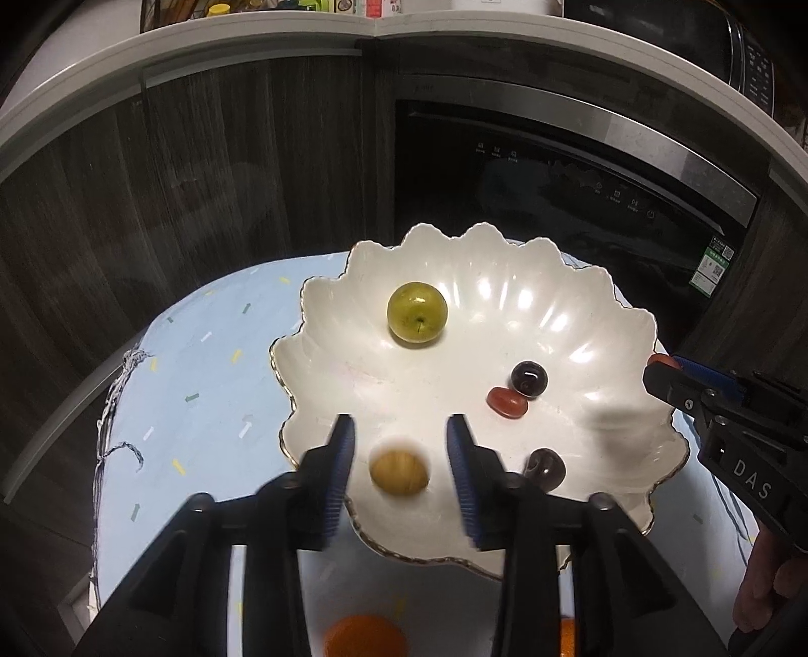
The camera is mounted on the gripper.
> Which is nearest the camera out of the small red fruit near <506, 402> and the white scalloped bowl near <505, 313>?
The small red fruit.
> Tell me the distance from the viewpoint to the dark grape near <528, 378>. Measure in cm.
21.1 cm from the camera.
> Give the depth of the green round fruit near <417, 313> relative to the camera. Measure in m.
Estimated at 0.233 m.
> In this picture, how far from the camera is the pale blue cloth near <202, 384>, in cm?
Somewhere near 22.9 cm.
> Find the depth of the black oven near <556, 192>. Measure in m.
Its depth is about 0.372 m.
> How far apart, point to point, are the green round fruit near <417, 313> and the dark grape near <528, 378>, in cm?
My estimate is 9.6 cm.
